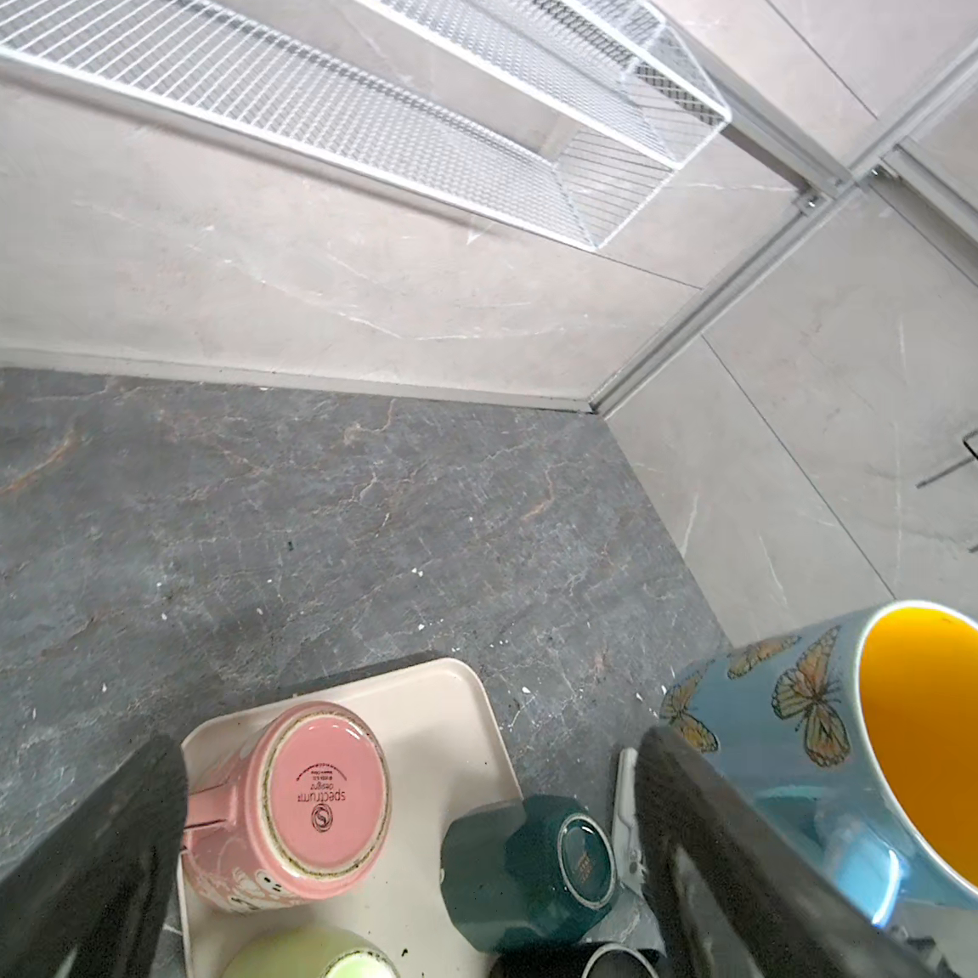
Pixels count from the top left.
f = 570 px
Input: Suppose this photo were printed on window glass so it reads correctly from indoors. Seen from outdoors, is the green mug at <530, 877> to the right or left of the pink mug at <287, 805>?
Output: Left.
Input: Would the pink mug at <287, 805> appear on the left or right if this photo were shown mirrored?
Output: Right.
